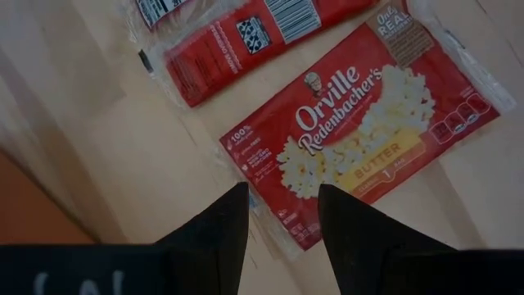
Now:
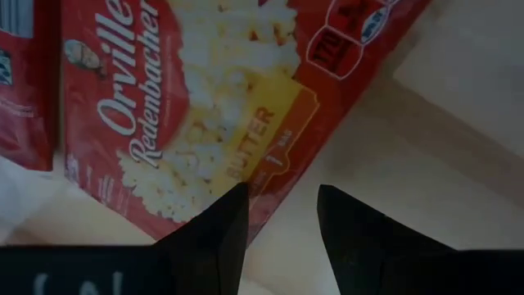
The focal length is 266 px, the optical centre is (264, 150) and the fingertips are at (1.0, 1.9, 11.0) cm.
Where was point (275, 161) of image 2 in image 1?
[386, 174]
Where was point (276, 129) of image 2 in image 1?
[397, 156]
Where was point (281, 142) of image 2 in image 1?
[395, 164]
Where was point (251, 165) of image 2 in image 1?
[372, 172]
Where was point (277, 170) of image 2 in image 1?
[385, 179]
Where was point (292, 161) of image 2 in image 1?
[396, 176]
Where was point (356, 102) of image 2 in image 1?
[439, 156]
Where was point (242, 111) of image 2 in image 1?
[385, 142]
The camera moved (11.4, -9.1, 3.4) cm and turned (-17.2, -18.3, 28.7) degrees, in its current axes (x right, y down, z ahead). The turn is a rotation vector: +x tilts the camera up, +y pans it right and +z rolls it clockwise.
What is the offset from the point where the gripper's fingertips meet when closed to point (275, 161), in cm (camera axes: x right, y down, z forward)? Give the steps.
In image 1: (386, 174)
Lens distortion: small
Corrected for the turn = (386, 174) rotated by (17.2, 18.3, -28.7) degrees = (493, -16)
Parallax in x = 493 - 275 = 218 px
Pixels from centre = 493 - 264 = 229 px
Depth = (focal length · move right - pixels from centre · move ahead) / parallax = (266 · 11.4 - 229 · 3.4) / 218 = (3032.4 - 778.6) / 218 = 2253.8 / 218 = 10.3 cm
Right of the camera = (x - centre x) · depth / focal length = (275 - 264) · 10.3 / 266 = 0.4 cm
Down from the camera = (y - centre y) · depth / focal length = (161 - 150) · 10.3 / 266 = 0.4 cm
From the fingertips = (right, down, depth) - fingertips = (0.4, 0.4, 10.3) - (1.0, 1.9, 11.0) = (-0.6, -1.5, -0.7) cm
Between the fingers? maybe
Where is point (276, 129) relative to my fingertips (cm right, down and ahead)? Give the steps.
In image 1: (397, 156)
Lens distortion: small
Corrected for the turn = (397, 156) rotated by (17.2, 18.3, -28.7) degrees = (502, -50)
Parallax in x = 502 - 276 = 226 px
Pixels from centre = 502 - 264 = 238 px
Depth = (focal length · move right - pixels from centre · move ahead) / parallax = (266 · 11.4 - 238 · 3.4) / 226 = (3032.4 - 809.2) / 226 = 2223.2 / 226 = 9.8 cm
Right of the camera = (x - centre x) · depth / focal length = (276 - 264) · 9.8 / 266 = 0.4 cm
Down from the camera = (y - centre y) · depth / focal length = (129 - 150) · 9.8 / 266 = -0.8 cm
From the fingertips = (right, down, depth) - fingertips = (0.4, -0.8, 9.8) - (1.0, 1.9, 11.0) = (-0.6, -2.7, -1.2) cm
Between the fingers? no
